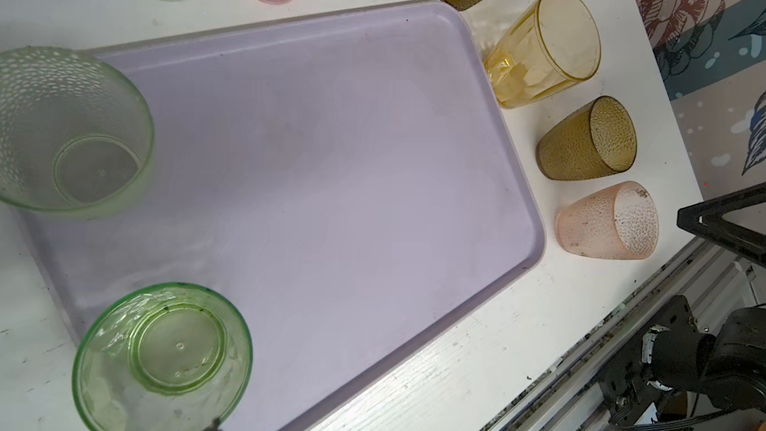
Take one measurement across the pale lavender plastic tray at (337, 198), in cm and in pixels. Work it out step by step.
Actual span ≈ 39.4 cm
Edge pixels: (71, 333), (473, 45)
Span in the image = √((473 - 71)² + (333 - 45)²) = 495 px
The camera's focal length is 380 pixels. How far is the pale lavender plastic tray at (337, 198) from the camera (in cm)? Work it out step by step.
Depth = focal length × actual span / span in the image = 380 × 39.4 / 495 = 30.2 cm
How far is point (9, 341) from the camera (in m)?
0.215
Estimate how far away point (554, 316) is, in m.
0.413
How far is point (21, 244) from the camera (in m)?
0.222
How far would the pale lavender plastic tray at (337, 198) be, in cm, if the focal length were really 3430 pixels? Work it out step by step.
Depth = focal length × actual span / span in the image = 3430 × 39.4 / 495 = 273.0 cm
